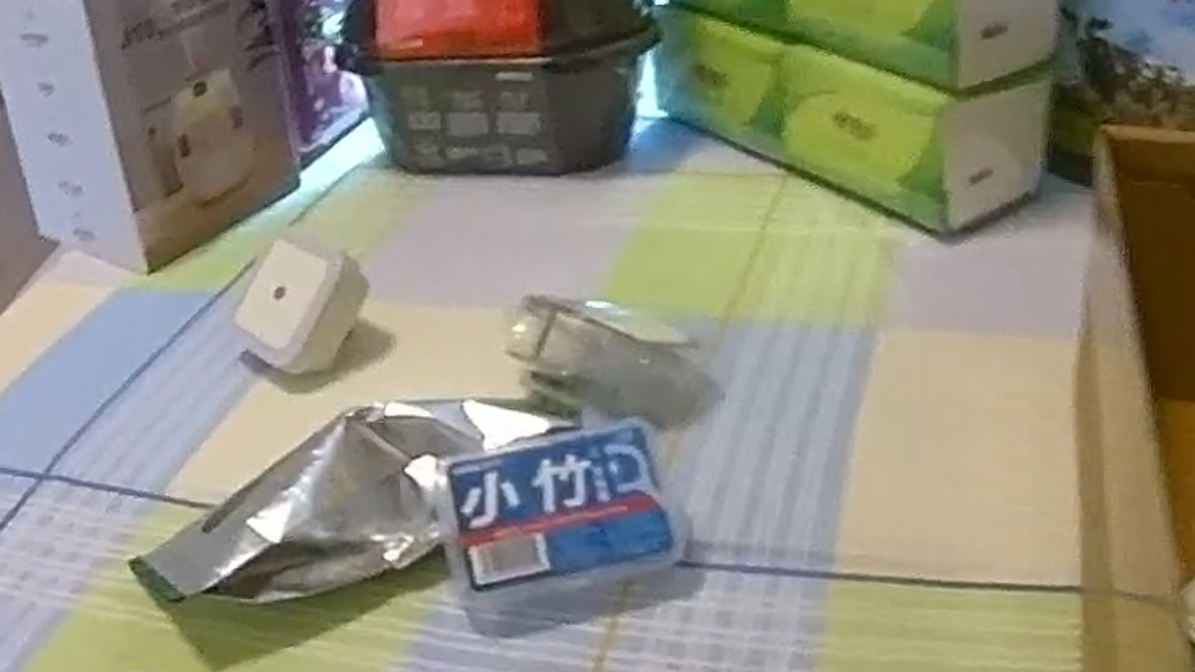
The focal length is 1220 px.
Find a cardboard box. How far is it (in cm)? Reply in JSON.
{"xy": [133, 41], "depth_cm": 63.8}
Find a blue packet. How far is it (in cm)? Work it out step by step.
Position in the image: (564, 509)
Opposite edges: (445, 540), (659, 488)
Apparent size = √((659 − 445)² + (540 − 488)²) = 220 px
True size ≈ 8.0 cm
Distance = focal length × true size ÷ apparent size = 1220 × 8.0 ÷ 220 = 44.4 cm
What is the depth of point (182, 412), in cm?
57.9
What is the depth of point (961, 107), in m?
0.60
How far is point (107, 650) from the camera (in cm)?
44.4
